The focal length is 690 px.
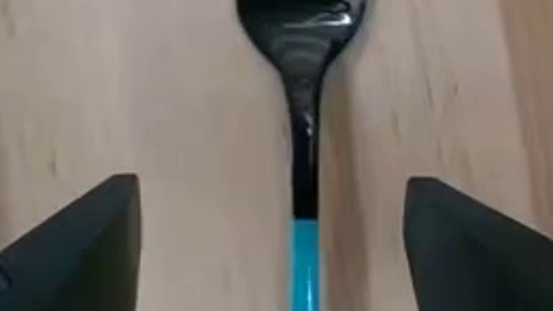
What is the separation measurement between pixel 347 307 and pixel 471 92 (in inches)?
1.90

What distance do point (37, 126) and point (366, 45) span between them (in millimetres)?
66

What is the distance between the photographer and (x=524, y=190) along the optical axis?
137 millimetres

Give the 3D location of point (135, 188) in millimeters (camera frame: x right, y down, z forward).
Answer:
(-21, 5, 102)

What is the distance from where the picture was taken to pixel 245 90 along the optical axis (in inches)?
5.22

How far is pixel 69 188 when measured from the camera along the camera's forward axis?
13.5 centimetres

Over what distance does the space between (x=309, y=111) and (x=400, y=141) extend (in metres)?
0.019

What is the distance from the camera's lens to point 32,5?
0.423 ft

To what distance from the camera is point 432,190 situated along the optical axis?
10.3cm

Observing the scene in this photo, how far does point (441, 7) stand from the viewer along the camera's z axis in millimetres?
132

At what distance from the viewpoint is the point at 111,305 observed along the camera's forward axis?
8.8 cm

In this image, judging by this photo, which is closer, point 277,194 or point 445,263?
point 445,263

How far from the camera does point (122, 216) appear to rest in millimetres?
90

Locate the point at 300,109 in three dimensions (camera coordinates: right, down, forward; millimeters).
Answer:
(4, -9, 132)

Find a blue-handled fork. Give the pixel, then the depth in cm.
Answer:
(300, 24), 12.9 cm

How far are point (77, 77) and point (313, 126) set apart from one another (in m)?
0.047
